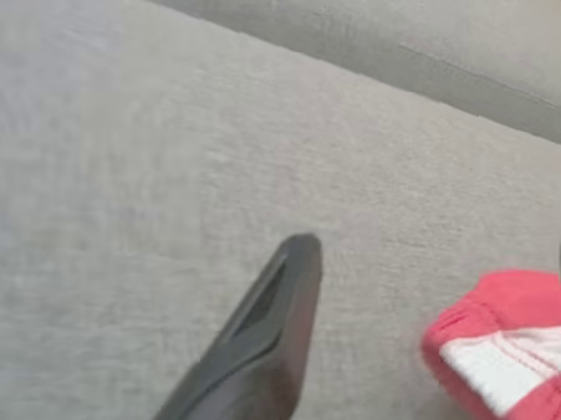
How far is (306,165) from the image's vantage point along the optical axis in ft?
0.72

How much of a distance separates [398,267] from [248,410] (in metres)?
0.12

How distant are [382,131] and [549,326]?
0.468 feet

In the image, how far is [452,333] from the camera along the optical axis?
0.459ft

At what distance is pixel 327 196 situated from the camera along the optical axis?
0.21 metres

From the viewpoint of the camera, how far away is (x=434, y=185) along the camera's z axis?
24.4 centimetres

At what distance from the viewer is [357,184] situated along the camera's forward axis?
222 millimetres

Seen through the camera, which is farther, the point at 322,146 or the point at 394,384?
the point at 322,146

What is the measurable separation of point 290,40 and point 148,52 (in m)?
0.21

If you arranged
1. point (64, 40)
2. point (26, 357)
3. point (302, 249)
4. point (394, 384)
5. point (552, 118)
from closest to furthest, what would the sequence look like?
point (302, 249) < point (26, 357) < point (394, 384) < point (64, 40) < point (552, 118)

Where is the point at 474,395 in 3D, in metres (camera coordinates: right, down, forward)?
(0.043, 0.042, 0.130)

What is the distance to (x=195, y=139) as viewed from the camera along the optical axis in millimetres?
208

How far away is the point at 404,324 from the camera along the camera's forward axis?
0.18 metres

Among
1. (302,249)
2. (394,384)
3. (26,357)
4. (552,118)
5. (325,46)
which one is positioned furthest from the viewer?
(552,118)

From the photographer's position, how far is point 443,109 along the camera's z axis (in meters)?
0.32

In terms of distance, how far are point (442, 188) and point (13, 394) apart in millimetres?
168

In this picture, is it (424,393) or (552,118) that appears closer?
(424,393)

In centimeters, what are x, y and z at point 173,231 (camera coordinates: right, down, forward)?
(-2.7, 0.6, 17.4)

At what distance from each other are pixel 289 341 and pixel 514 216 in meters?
0.19

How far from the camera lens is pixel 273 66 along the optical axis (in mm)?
272

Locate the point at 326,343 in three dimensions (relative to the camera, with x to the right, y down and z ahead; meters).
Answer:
(0.013, 0.036, 0.164)

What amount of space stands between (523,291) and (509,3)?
1.631 ft

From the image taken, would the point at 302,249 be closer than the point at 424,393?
Yes
